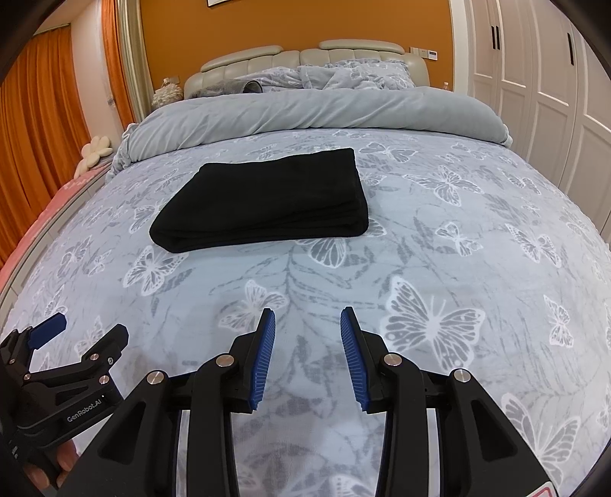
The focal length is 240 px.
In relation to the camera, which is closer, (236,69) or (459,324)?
(459,324)

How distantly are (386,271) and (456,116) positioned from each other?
75.3 centimetres

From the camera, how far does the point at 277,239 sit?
0.30 m

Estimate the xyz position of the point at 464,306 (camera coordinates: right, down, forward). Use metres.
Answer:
(0.164, 0.051, 0.204)

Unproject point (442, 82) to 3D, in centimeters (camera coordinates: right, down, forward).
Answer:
(111.2, -142.9, 129.6)

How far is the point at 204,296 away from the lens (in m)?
0.25

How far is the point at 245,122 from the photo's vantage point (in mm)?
743

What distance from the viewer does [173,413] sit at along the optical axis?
0.204ft

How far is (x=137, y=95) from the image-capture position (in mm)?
1245

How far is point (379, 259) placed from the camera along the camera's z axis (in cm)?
26.5

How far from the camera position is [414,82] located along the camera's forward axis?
117.8cm

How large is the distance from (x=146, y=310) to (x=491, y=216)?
1.740ft

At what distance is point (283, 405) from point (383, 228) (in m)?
0.24

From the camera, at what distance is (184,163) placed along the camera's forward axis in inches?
25.86

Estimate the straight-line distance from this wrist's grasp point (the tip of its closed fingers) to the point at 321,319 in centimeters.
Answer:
9.3

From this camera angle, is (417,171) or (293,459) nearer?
(293,459)

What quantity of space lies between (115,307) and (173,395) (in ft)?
0.95

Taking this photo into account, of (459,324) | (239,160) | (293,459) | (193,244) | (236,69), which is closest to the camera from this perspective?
(293,459)

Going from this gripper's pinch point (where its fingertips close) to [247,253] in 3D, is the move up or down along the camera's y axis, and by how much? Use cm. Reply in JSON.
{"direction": "up", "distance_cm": 4.2}

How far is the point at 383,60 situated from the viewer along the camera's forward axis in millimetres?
1142

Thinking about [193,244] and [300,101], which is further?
[300,101]

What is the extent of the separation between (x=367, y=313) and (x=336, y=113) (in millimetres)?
711

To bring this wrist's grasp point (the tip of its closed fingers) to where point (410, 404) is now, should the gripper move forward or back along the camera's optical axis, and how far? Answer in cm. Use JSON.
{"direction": "back", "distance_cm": 7.2}

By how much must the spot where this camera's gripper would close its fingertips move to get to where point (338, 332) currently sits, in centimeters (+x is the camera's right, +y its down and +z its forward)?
(2.8, 3.1, 7.7)

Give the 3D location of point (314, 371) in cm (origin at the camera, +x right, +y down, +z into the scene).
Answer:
(0.6, 9.5, 18.2)

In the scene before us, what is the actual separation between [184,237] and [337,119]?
2.128 feet

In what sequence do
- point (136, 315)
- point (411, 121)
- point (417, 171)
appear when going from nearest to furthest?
point (136, 315), point (417, 171), point (411, 121)
